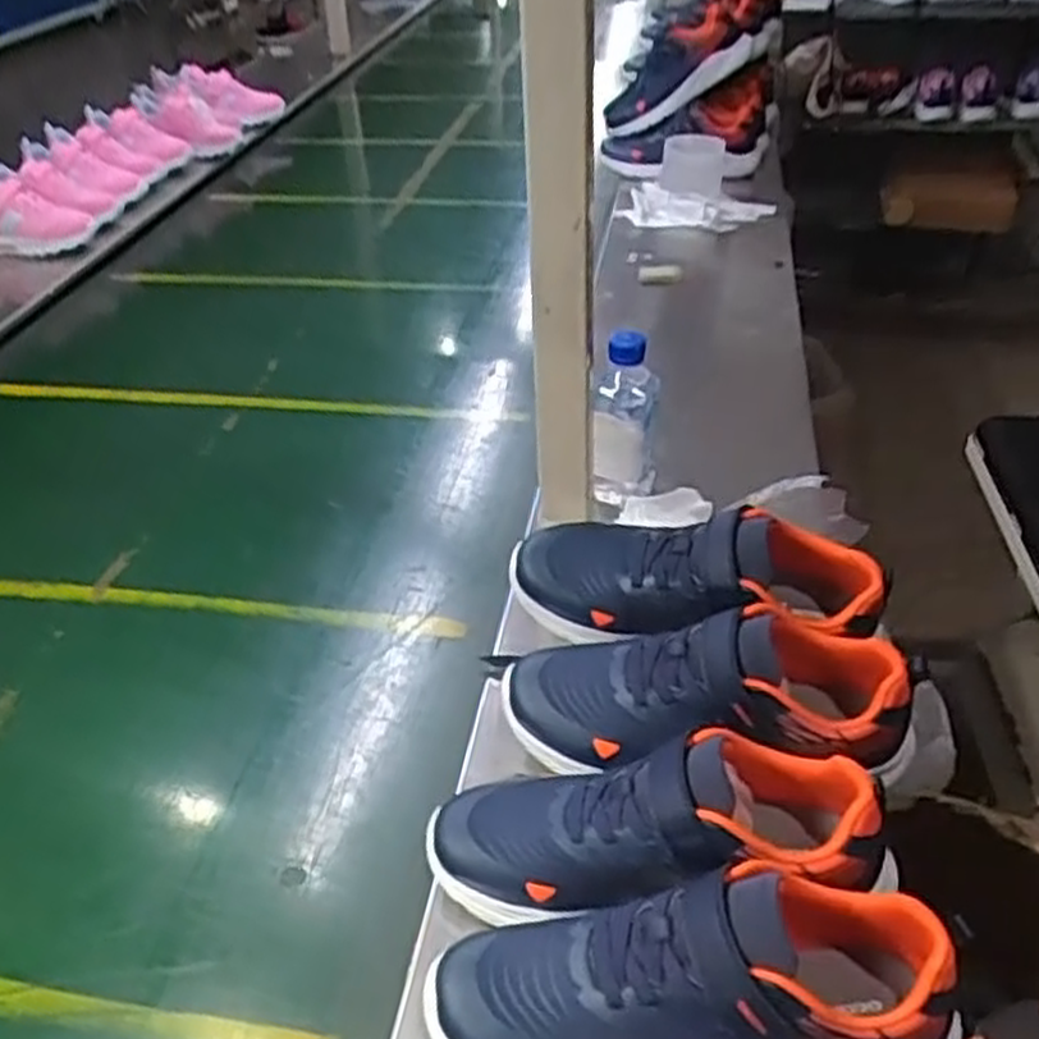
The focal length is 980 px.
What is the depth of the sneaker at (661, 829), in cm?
57.7
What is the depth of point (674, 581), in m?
0.664
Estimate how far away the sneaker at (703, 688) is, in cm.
64.5
